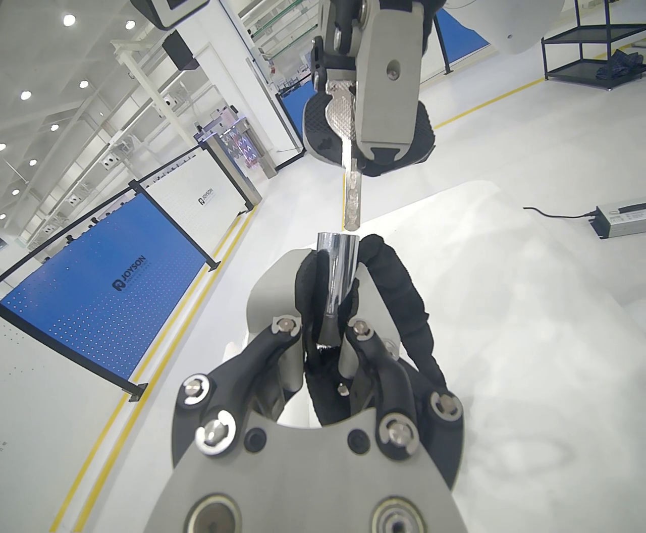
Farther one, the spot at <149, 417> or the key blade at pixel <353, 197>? the spot at <149, 417>
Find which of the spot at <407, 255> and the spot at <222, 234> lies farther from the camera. the spot at <222, 234>
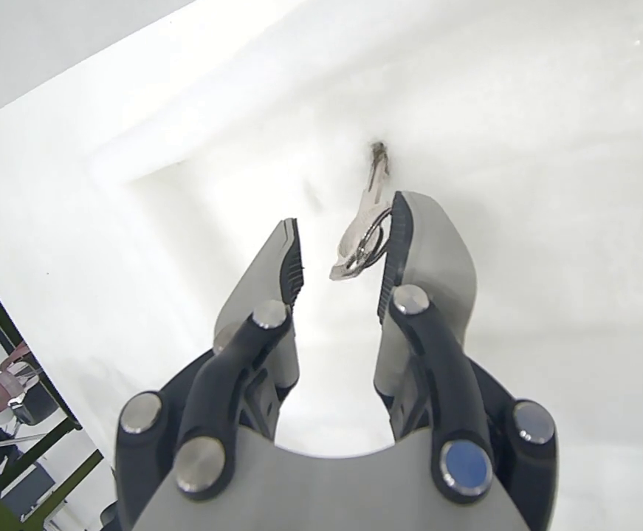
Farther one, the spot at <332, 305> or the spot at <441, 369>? the spot at <332, 305>
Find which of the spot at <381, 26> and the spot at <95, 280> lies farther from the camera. the spot at <95, 280>
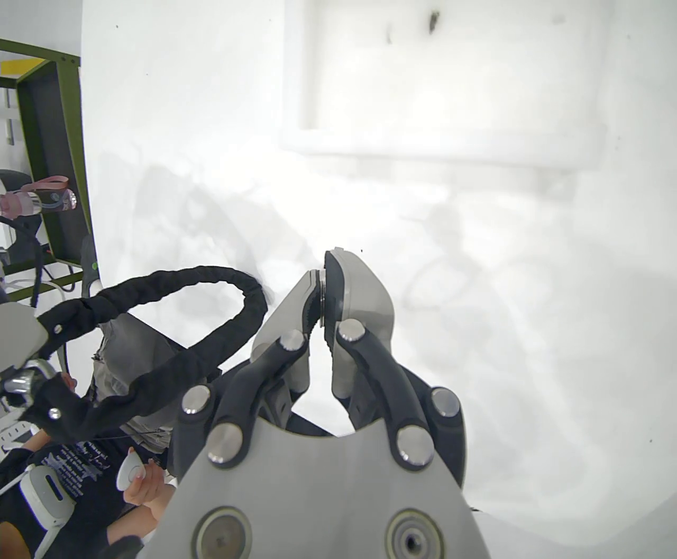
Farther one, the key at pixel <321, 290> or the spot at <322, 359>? the spot at <322, 359>
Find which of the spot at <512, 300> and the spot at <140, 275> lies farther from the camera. the spot at <140, 275>
